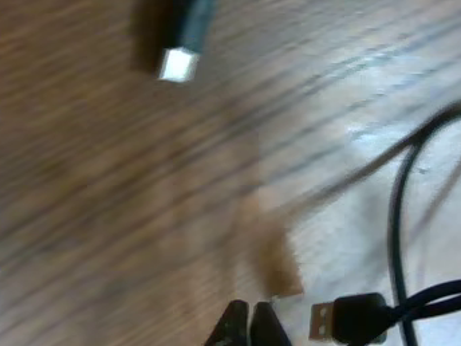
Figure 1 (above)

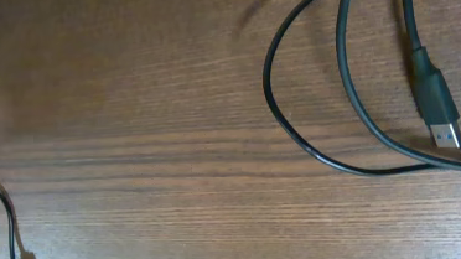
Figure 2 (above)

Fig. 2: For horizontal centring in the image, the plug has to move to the left.
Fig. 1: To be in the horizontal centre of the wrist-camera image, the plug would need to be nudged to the left.
